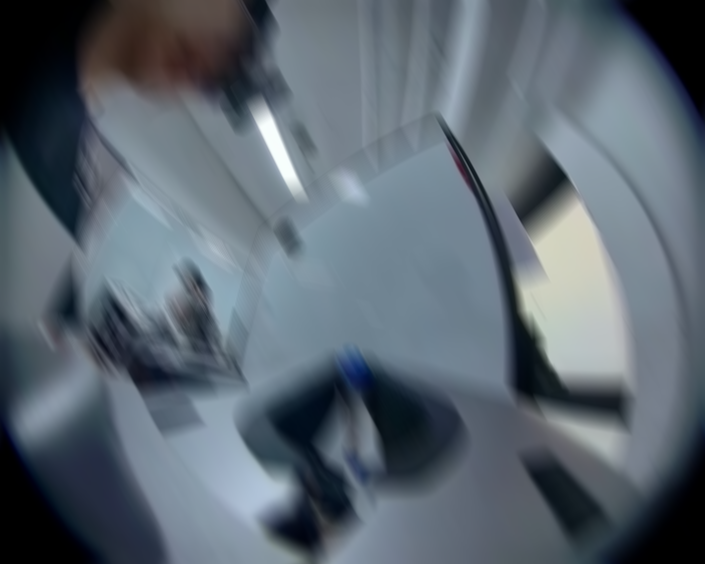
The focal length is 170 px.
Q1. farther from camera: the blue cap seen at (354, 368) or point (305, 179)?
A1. Of the blue cap seen at (354, 368) and point (305, 179), the camera is farther from point (305, 179).

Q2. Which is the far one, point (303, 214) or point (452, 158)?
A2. Comparing point (303, 214) with point (452, 158), the object at greater depth is point (303, 214).

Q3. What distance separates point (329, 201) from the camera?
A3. Along the camera's viewing axis, point (329, 201) is 24.5 in out.

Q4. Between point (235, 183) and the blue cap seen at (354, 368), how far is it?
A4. The segment joining the blue cap seen at (354, 368) and point (235, 183) has a length of 161.4 in.

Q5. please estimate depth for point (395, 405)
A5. The distance from the camera to point (395, 405) is 2.7 in.

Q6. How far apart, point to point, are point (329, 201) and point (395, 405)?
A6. The distance of point (329, 201) from point (395, 405) is about 26.8 in.

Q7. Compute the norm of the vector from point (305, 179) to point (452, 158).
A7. Straight-line distance, point (305, 179) to point (452, 158): 112.2 in.

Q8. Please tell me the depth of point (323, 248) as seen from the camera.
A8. The scene depth at point (323, 248) is 21.0 in.

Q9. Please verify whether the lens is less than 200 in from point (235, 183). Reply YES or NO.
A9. YES.

